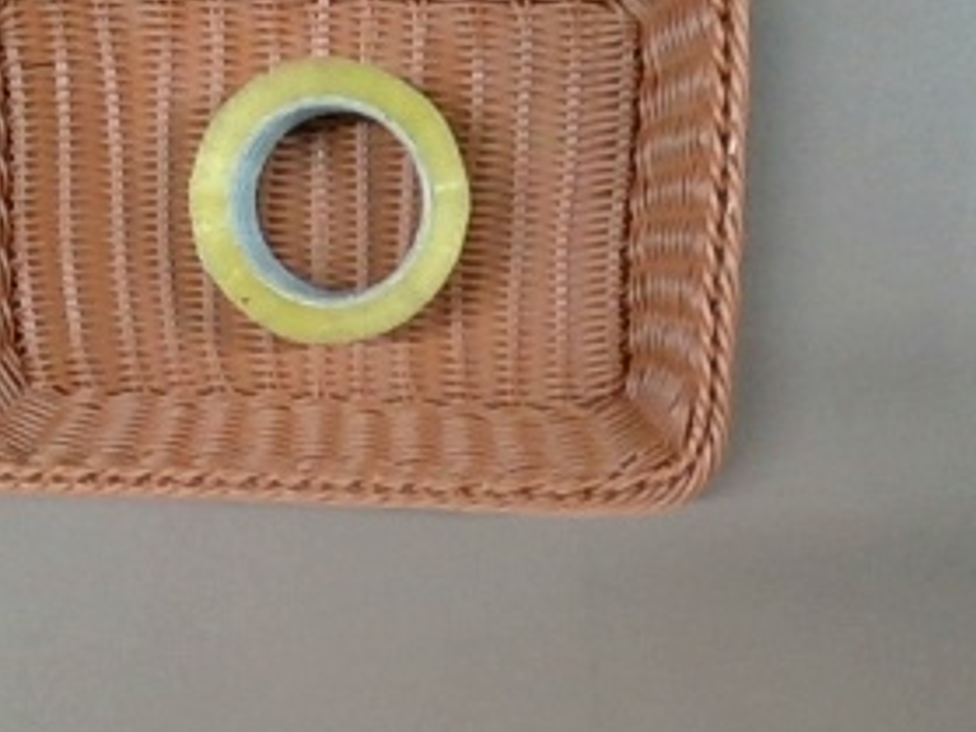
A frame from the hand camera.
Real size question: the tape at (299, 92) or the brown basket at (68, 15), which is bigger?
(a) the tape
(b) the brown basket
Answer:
b
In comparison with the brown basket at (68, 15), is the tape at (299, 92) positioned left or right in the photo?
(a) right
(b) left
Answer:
a
